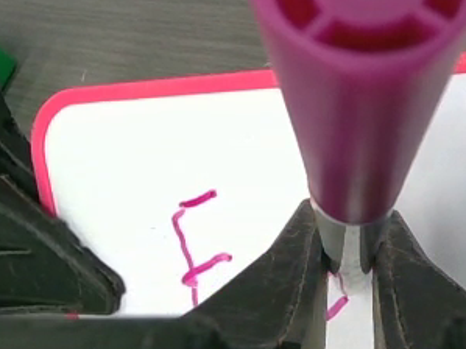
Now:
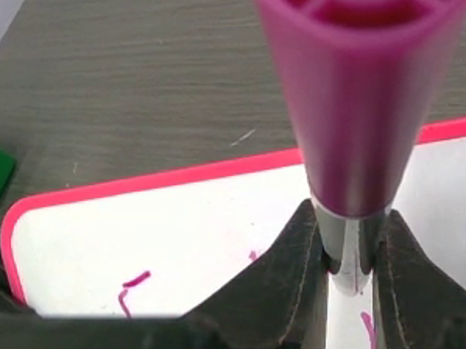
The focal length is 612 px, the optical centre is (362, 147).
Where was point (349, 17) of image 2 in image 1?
moved
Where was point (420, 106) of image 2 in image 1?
moved
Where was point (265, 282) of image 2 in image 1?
on the gripper
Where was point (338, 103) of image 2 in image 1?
moved
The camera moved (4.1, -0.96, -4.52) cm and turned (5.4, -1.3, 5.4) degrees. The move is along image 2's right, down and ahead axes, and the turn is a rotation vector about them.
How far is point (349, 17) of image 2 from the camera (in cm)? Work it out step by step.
Match in image 1: it moved, so can't triangulate
Depth ≈ 5.0 cm
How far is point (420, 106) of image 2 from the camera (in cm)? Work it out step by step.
Match in image 1: it moved, so can't triangulate
Depth ≈ 6.0 cm
